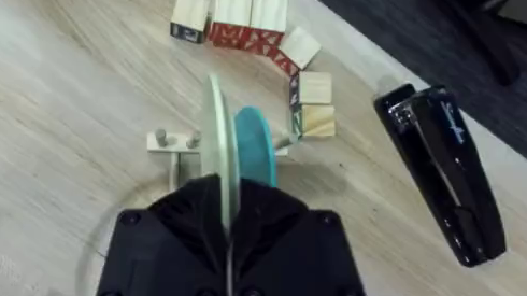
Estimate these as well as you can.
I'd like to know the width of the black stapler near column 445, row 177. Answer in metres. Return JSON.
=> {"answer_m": 0.063}
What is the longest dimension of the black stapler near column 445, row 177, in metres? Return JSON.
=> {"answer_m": 0.175}
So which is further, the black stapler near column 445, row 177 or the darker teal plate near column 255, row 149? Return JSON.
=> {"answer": "black stapler"}
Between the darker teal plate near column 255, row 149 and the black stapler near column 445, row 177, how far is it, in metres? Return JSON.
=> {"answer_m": 0.197}
